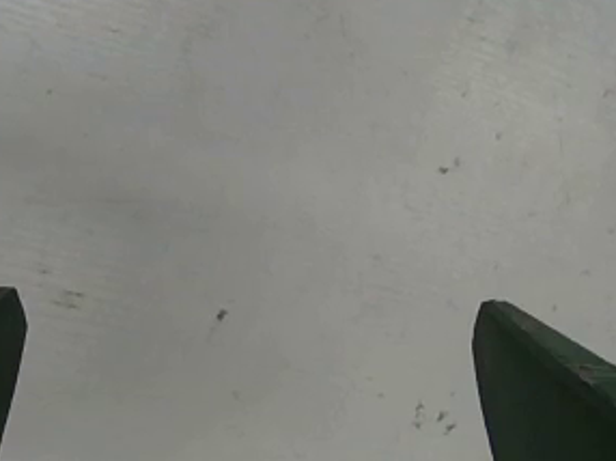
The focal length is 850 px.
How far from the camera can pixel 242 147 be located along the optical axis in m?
0.28

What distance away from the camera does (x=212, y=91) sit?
27.5 centimetres

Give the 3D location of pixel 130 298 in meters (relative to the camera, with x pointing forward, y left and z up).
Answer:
(0.283, 0.060, -0.023)

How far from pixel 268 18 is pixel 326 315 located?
0.11 metres

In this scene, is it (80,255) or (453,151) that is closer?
(80,255)

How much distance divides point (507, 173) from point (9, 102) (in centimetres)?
18.4

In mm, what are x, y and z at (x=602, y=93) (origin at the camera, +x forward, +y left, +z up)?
(336, -115, 54)

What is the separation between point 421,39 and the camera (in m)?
0.30

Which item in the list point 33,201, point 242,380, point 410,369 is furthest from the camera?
point 410,369

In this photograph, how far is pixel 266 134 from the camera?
28.6 centimetres

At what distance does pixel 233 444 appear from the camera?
1.029 feet

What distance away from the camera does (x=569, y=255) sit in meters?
0.35

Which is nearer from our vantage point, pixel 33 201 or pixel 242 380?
pixel 33 201

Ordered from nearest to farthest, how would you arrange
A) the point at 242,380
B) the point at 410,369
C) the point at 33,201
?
the point at 33,201 < the point at 242,380 < the point at 410,369

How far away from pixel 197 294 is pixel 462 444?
0.14 m

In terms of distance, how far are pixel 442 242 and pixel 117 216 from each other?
12.4 centimetres

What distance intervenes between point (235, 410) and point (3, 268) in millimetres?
99

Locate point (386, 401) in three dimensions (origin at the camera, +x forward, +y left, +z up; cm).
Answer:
(33.5, -3.1, -6.7)

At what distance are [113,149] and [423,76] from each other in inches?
4.45

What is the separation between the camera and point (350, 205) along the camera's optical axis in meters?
0.30

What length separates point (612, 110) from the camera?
1.114 feet

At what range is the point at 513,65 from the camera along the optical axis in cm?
31.7

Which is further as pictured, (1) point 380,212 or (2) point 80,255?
(1) point 380,212
